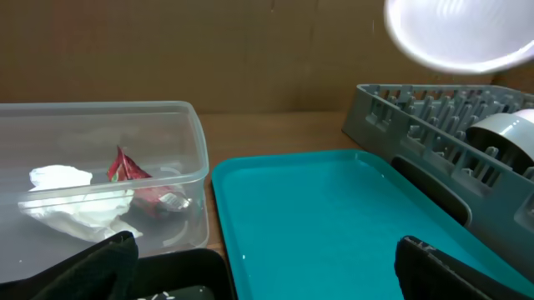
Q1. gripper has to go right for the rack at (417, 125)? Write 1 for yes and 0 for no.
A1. 1

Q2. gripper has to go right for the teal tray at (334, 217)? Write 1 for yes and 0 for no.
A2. 1

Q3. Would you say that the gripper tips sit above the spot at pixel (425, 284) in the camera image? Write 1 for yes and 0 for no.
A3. 1.

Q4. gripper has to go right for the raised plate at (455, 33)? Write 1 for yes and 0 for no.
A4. 1

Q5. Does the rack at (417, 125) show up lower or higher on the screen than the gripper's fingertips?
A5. In the picture, the rack at (417, 125) appears higher than the gripper's fingertips.

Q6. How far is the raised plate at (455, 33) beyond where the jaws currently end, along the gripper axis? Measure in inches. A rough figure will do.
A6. 11 in in the pointing direction.

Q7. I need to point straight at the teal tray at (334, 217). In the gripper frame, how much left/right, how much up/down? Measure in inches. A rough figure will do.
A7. It's 3 in right and 6 in down in the gripper's frame.

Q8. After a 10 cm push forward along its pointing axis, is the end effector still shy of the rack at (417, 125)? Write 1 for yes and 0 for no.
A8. 1

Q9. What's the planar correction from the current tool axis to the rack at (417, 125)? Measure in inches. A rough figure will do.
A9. The sideways and vertical offset from the gripper's axis to the rack at (417, 125) is 10 in right and 3 in down.

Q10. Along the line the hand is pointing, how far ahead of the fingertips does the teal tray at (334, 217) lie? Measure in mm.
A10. Around 212 mm forward.

